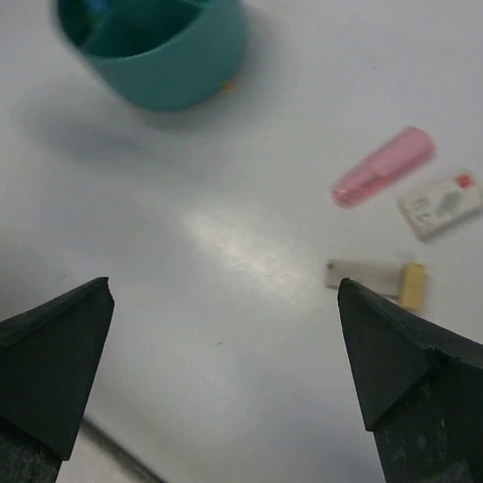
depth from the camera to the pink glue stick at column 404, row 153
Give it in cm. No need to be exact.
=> The camera is 31 centimetres from the pink glue stick at column 404, row 153.
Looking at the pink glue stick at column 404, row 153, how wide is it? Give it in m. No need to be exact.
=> roughly 0.03 metres
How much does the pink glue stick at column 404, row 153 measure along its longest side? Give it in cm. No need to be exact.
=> Roughly 9 centimetres.
